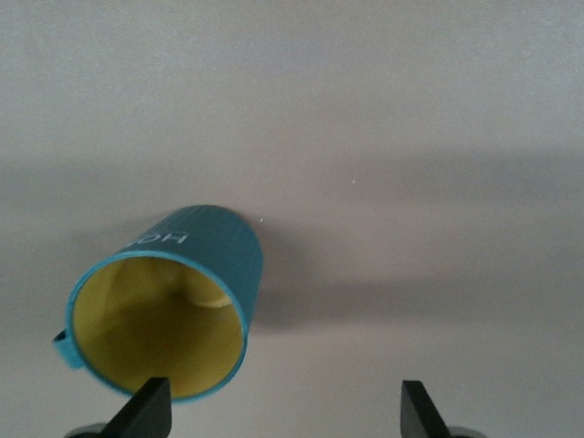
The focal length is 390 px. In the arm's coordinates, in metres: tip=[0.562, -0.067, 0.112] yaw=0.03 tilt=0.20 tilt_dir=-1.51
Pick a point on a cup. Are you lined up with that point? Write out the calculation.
Cup: pixel (165, 307)
Going straight down, the gripper lands at: (297, 278)
Error right in the picture: about -0.089 m
Error up in the picture: about -0.012 m
Picture right, in the arm's axes = (cos(yaw), sin(yaw)) = (cos(0.03), sin(0.03)) = (1.000, 0.030)
Picture up, in the arm's axes = (-sin(yaw), cos(yaw)) = (-0.030, 1.000)
Move = error right * picture right + error up * picture up = -0.089 * (1.000, 0.030) + (-0.012) * (-0.030, 1.000) = (-0.089, -0.015) m
Goal = tip + move = (0.562, -0.067) + (-0.089, -0.015) = (0.473, -0.082) m
Length of the move = sqrt((-0.089)^2 + (-0.015)^2) = 0.090 m
Lined up (within 0.02 m)? 0.090 >= 0.02, so no
